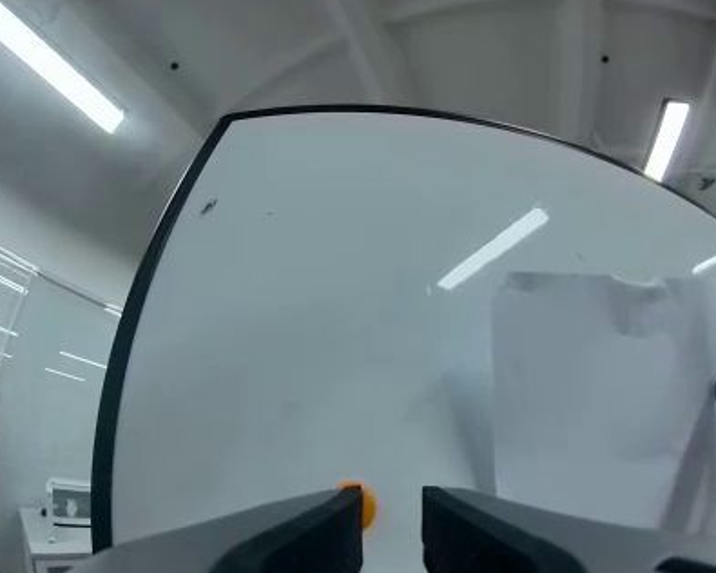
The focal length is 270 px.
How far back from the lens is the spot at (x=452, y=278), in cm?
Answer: 22.2 cm.
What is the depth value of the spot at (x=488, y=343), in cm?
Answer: 18.8 cm.
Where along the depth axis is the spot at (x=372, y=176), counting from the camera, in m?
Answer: 0.299 m.
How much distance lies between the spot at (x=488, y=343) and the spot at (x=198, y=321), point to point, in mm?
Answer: 228 mm.
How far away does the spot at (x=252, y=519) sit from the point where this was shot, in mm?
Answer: 57 mm.
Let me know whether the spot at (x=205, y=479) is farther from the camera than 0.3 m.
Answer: No.
